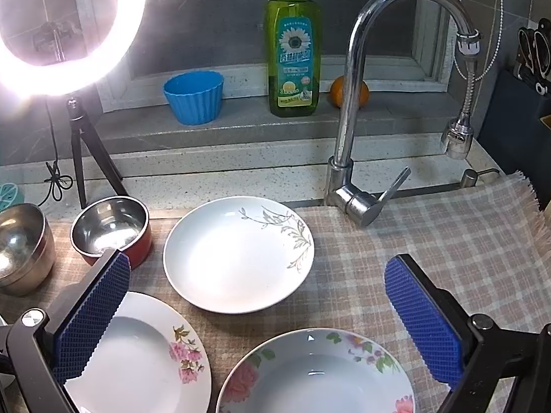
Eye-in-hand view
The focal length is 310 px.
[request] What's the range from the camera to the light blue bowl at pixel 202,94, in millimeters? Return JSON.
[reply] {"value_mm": 499}
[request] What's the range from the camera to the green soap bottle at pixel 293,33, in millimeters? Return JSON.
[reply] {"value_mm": 449}
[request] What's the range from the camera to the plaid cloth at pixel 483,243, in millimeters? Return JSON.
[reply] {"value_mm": 350}
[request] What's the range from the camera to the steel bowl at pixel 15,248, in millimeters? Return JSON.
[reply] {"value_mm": 348}
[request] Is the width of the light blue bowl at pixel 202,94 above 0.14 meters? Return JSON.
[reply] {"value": false}
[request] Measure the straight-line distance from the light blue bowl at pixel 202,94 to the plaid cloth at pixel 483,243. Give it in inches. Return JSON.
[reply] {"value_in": 20}
